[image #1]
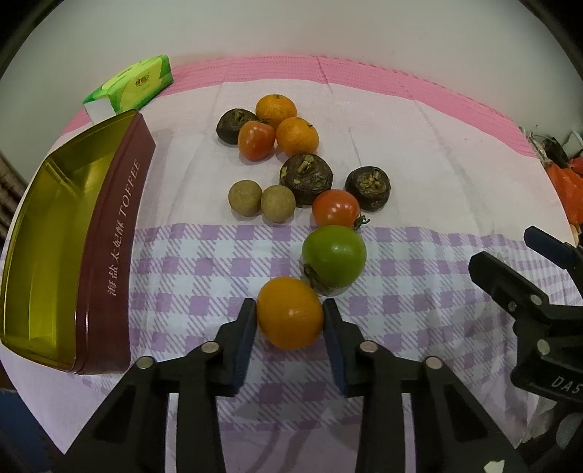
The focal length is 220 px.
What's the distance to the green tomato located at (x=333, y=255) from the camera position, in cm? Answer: Around 11.6 cm.
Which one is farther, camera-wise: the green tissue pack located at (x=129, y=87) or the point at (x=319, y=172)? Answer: It would be the green tissue pack located at (x=129, y=87).
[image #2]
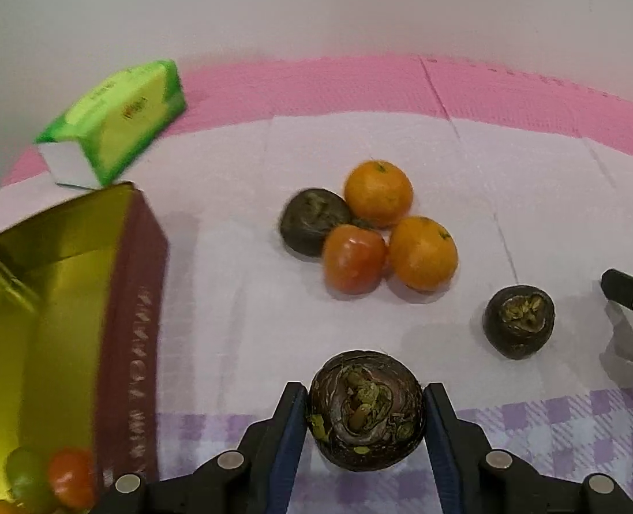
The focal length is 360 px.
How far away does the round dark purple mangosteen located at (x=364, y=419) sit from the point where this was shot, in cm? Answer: Maybe 9.3 cm.
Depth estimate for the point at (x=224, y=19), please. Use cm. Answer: Approximately 34.5 cm.
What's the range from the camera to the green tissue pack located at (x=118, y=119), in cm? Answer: It's 25.8 cm away.
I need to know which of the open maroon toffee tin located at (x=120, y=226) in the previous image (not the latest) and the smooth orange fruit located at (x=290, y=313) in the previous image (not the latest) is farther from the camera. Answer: It would be the open maroon toffee tin.
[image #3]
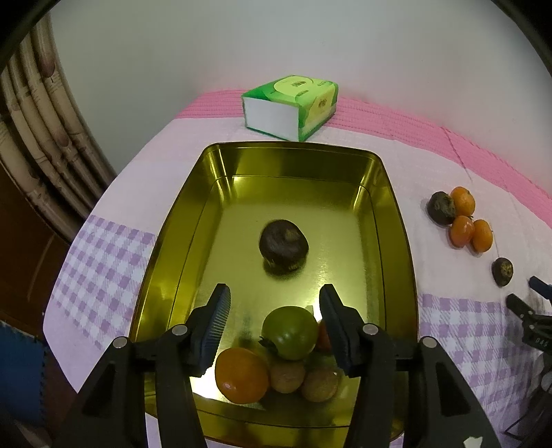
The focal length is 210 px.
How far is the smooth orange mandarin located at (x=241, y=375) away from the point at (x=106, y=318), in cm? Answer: Around 15.4 cm, point to point.
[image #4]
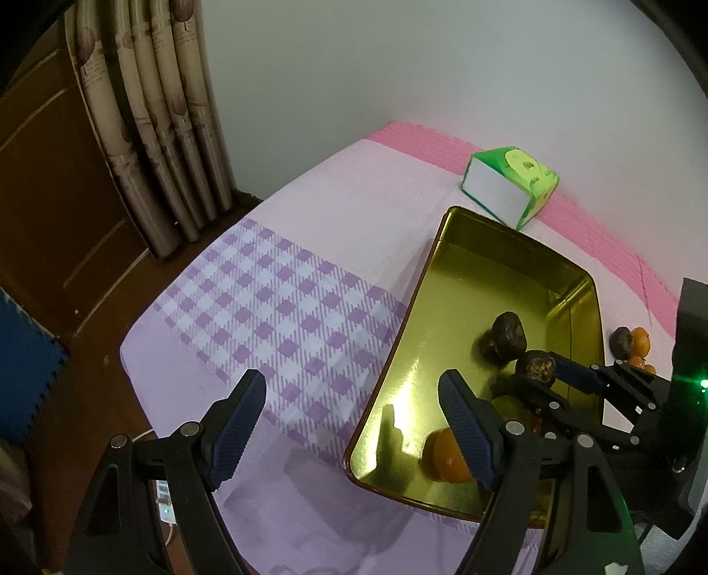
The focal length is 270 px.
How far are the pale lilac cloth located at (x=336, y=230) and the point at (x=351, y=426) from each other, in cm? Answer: Around 18.3 cm.
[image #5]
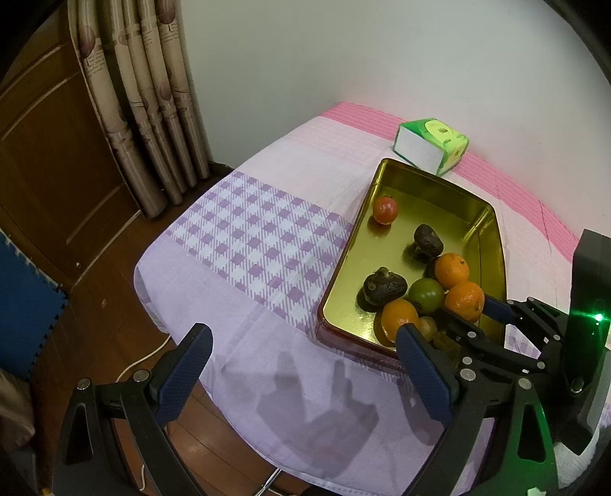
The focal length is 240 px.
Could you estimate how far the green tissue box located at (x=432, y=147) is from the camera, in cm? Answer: It's 30.1 cm away.
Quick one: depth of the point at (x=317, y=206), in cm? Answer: It's roughly 28.5 cm from the lens.
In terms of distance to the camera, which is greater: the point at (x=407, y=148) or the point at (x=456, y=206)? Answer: Looks like the point at (x=407, y=148).
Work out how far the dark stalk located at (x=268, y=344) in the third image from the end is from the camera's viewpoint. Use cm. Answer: The depth is 12.0 cm.
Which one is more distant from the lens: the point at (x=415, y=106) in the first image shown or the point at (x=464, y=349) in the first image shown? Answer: Farther: the point at (x=415, y=106) in the first image shown
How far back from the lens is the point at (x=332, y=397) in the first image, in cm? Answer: The point at (x=332, y=397) in the first image sits about 10.9 cm away.
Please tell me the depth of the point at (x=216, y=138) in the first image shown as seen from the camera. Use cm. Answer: 19.6 cm.
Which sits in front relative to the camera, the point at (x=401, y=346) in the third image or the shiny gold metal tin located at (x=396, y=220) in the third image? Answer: Should be the point at (x=401, y=346) in the third image.
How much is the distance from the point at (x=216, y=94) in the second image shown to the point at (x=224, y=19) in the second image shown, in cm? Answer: Approximately 10.6 cm.
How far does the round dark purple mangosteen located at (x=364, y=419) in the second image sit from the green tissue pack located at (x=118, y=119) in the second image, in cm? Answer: Roughly 30.1 cm.
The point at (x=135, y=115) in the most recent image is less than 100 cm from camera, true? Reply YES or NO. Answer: YES.
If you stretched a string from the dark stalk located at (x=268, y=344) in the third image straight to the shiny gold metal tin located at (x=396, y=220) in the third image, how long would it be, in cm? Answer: Approximately 12.7 cm.
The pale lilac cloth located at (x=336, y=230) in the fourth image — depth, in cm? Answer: Estimated at 26.7 cm.
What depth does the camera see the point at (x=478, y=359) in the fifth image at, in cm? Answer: About 11.1 cm.
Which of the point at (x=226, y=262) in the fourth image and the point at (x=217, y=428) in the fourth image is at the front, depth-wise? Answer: The point at (x=217, y=428) in the fourth image, it seems.
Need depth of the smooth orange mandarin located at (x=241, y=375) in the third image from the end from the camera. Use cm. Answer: Its depth is about 10.3 cm.
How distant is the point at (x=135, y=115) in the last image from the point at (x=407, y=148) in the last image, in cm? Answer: Around 88.0 cm, point to point.
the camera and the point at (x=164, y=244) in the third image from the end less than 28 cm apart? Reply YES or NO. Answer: YES.
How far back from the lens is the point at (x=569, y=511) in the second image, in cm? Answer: It's roughly 4.6 cm from the lens.
